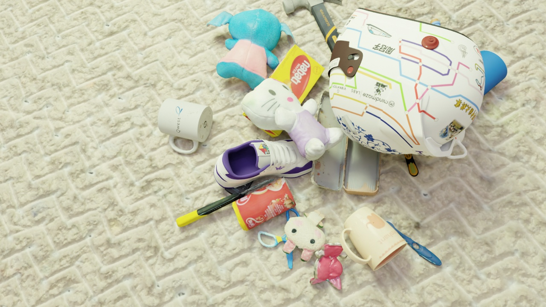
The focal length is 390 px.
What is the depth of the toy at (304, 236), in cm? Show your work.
Edge pixels: (307, 213), (307, 261)
True span across the line of sight ≈ 9.6 cm
Apparent span = 261 − 213 = 48 px
Distance = focal length × true span / apparent span = 390 × 9.6 / 48 = 78.0 cm
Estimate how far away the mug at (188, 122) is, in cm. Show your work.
Edge pixels: (185, 101), (185, 154)
True span across the line of sight ≈ 12.2 cm
Apparent span = 154 − 101 = 53 px
Distance = focal length × true span / apparent span = 390 × 12.2 / 53 = 89.8 cm
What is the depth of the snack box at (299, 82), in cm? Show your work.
Edge pixels: (313, 59), (263, 130)
True span across the line of sight ≈ 19.9 cm
Apparent span = √((313 − 263)² + (130 − 59)²) = 87 px
Distance = focal length × true span / apparent span = 390 × 19.9 / 87 = 89.2 cm
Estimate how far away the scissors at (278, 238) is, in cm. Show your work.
Edge pixels: (296, 210), (289, 268)
True span across the line of sight ≈ 12.3 cm
Apparent span = √((296 − 289)² + (268 − 210)²) = 58 px
Distance = focal length × true span / apparent span = 390 × 12.3 / 58 = 82.7 cm
